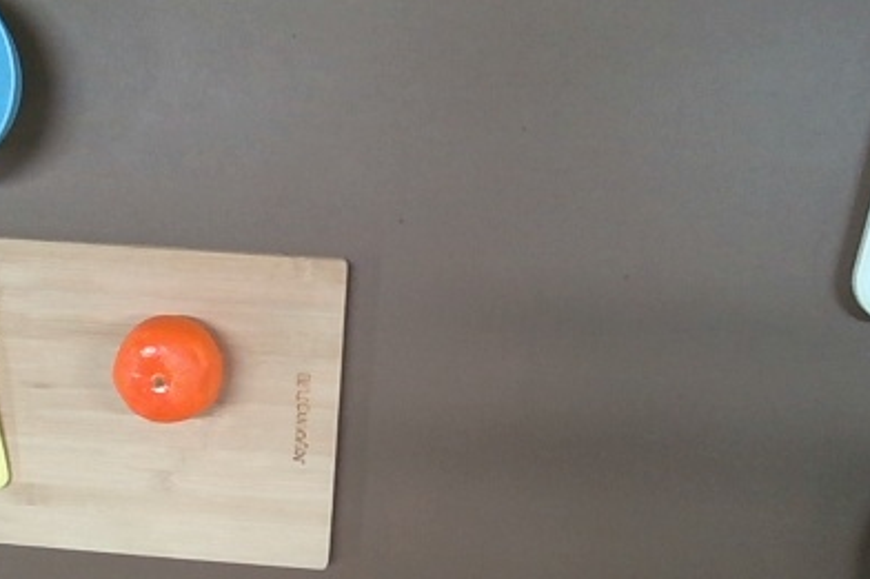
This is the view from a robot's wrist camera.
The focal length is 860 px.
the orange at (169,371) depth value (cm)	57.7
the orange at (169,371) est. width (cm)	7.3
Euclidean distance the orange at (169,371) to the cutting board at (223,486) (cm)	12.2
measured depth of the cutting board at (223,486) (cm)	65.8
